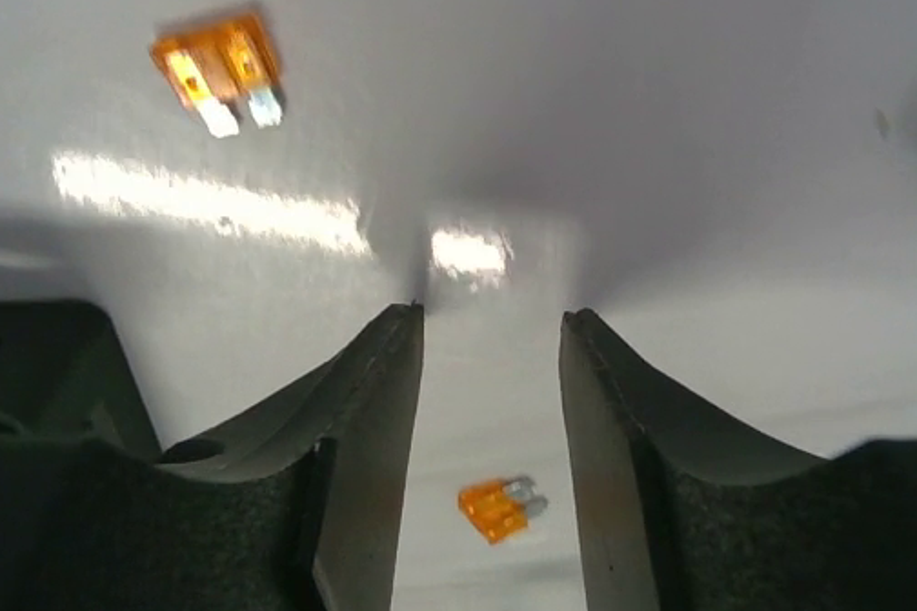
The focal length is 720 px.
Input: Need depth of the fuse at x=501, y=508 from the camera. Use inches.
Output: 7 inches
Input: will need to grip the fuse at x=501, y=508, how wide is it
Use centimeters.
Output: 2 centimeters
